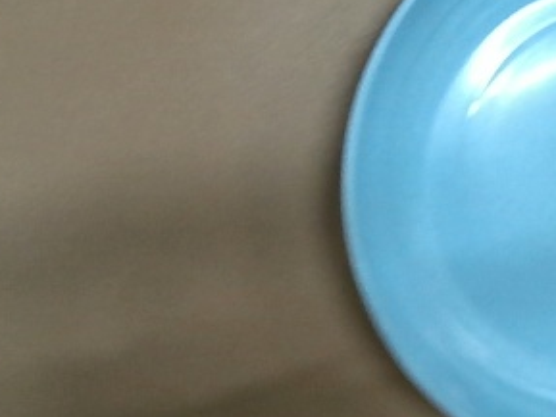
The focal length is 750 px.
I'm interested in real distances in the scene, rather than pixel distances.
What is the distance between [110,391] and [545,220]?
0.542 ft

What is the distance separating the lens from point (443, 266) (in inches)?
9.92

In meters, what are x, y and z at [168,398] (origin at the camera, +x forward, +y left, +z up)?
(0.273, 0.039, -0.068)

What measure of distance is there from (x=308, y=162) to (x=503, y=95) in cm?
7.0

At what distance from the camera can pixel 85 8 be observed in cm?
25.7

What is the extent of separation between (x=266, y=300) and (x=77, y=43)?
0.366 feet

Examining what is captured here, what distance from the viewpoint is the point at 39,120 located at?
0.263 metres

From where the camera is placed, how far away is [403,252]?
0.247 m

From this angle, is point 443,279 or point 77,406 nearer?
point 443,279

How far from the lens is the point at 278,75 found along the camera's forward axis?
0.256 m

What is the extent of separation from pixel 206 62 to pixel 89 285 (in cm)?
8.9

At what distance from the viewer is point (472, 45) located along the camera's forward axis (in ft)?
0.795

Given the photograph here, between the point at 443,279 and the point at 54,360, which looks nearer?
the point at 443,279

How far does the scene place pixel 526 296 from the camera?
0.254 m

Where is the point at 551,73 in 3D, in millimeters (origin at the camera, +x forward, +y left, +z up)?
(245, -92, 45)

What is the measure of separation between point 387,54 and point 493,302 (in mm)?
93

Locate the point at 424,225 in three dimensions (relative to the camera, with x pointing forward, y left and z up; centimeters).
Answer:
(25.0, -4.9, -0.6)

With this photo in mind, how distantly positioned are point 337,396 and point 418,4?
0.139 meters

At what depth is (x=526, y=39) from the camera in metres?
0.243

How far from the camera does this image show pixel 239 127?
10.20 inches

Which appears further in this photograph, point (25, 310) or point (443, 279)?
point (25, 310)
